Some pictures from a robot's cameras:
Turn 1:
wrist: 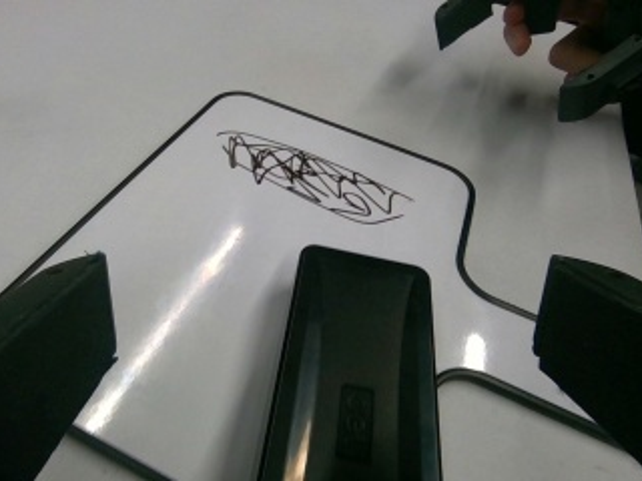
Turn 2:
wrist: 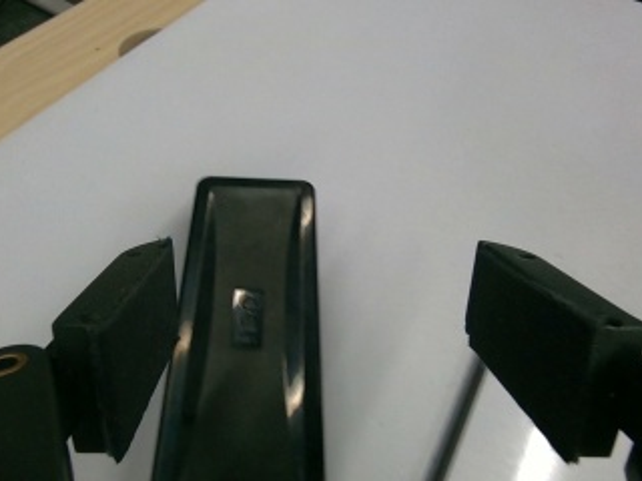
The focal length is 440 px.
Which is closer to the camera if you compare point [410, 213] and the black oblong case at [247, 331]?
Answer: black oblong case at [247, 331]
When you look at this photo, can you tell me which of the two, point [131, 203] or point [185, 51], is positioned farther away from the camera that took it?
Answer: point [185, 51]
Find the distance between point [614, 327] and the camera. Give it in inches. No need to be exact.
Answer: 3
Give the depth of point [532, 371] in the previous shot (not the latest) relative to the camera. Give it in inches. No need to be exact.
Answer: 7
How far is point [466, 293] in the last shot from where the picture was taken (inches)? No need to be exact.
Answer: 8
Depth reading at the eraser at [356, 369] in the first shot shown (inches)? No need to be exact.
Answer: 5
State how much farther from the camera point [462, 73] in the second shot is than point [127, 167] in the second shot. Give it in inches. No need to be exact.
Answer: 3
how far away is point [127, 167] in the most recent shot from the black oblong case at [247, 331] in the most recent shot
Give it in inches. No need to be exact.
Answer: 5
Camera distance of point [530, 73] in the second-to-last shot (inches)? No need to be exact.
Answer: 15
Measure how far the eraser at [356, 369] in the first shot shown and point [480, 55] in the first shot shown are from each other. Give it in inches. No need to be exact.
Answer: 13
